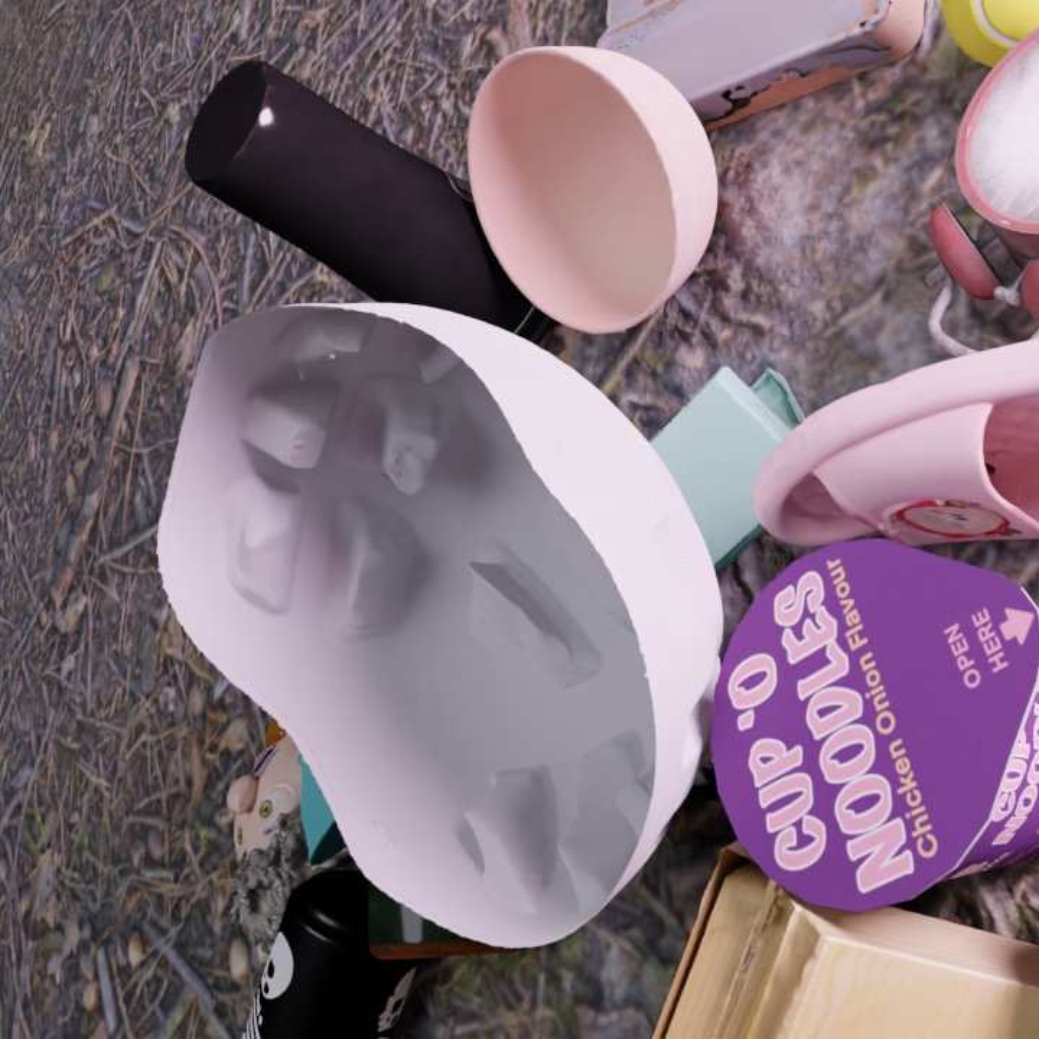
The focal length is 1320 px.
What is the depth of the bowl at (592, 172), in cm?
70.4
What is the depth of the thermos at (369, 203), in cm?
75.3
